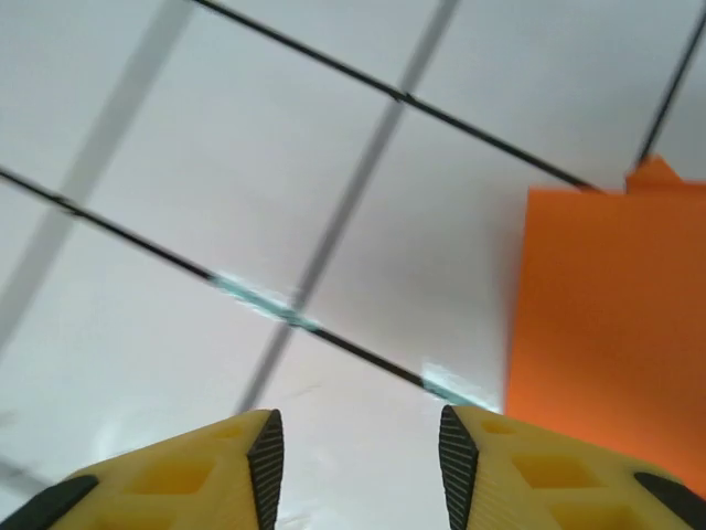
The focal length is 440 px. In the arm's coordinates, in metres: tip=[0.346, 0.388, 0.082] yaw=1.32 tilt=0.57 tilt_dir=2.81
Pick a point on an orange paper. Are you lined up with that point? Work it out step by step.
Orange paper: pixel (609, 361)
Where the gripper would land: (351, 380)
Error right in the picture: about 0.102 m
Error up in the picture: about 0.005 m
Picture right, in the arm's axes = (cos(yaw), sin(yaw)) = (cos(1.32), sin(1.32)) = (0.248, 0.969)
Picture up, in the arm's axes = (-sin(yaw), cos(yaw)) = (-0.969, 0.248)
Move = error right * picture right + error up * picture up = 0.102 * (0.248, 0.969) + 0.005 * (-0.969, 0.248) = (0.020, 0.100) m
New position = tip + move = (0.346, 0.388) + (0.020, 0.100) = (0.366, 0.488) m
Length of the move = sqrt(0.020^2 + 0.100^2) = 0.102 m
Lined up (within 0.02 m)? 0.102 >= 0.02, so no
